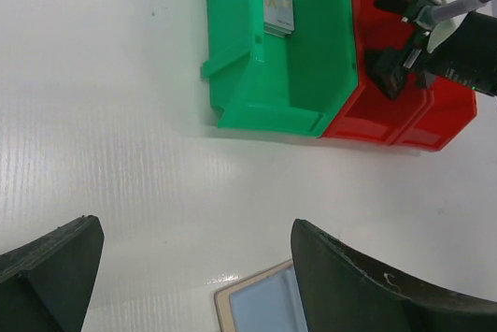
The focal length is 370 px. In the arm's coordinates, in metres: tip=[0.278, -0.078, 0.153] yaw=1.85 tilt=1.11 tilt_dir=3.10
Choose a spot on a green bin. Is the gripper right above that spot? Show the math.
Green bin: at (272, 83)
Spot straight below the gripper: (98, 224)
Gap right in the picture ≈ 0.170 m
Gap up in the picture ≈ 0.146 m
Picture right, in the arm's axes = (cos(yaw), sin(yaw)) = (cos(1.85), sin(1.85)) = (-0.276, 0.961)
Picture up, in the arm's axes = (-sin(yaw), cos(yaw)) = (-0.961, -0.276)
Move = gap right · picture right + gap up · picture up = 0.170 · (-0.276, 0.961) + 0.146 · (-0.961, -0.276) = (-0.187, 0.123) m
Goal = tip + move = (0.278, -0.078) + (-0.187, 0.123) = (0.091, 0.045) m
Length of the move = √((-0.187)² + 0.123²) = 0.224 m
Lined up (within 0.02 m)? 0.224 ≥ 0.02, so no
